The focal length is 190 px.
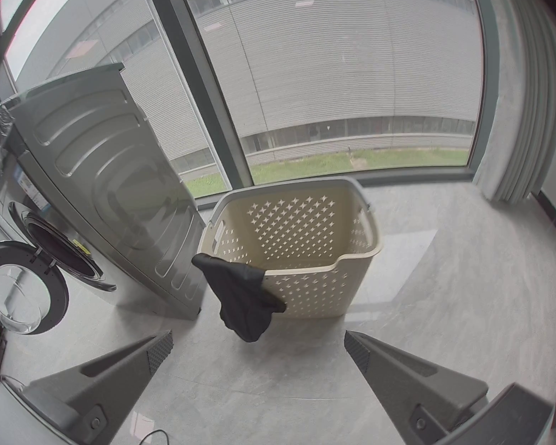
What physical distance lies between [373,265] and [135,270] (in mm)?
772

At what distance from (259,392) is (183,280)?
17.16 inches

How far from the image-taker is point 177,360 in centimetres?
49.3

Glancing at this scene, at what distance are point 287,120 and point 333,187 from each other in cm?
55.8

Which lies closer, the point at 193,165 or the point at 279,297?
the point at 279,297

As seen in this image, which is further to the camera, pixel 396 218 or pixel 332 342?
pixel 396 218

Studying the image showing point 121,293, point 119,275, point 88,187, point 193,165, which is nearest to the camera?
point 88,187

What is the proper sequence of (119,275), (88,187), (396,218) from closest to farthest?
(88,187) → (119,275) → (396,218)

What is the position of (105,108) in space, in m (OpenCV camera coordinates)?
(-0.422, -0.308, 0.307)

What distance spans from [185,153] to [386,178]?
1.140 m

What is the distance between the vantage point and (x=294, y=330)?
0.537 meters

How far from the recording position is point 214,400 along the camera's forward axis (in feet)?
1.285

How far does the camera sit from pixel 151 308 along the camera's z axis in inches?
21.27

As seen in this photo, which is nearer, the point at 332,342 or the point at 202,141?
the point at 332,342

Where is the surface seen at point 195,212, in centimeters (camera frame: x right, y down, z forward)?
(-32.6, -4.2, 68.8)

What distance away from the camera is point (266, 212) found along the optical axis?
22.25 inches

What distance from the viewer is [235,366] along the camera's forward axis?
47.0cm

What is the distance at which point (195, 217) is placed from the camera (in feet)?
2.261

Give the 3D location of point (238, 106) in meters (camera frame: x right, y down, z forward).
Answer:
(-0.178, -0.567, 0.806)

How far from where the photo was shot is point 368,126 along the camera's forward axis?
0.855 metres

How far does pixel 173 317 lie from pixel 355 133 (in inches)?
47.03

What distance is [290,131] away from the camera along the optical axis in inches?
35.47

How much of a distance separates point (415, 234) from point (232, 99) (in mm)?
1021
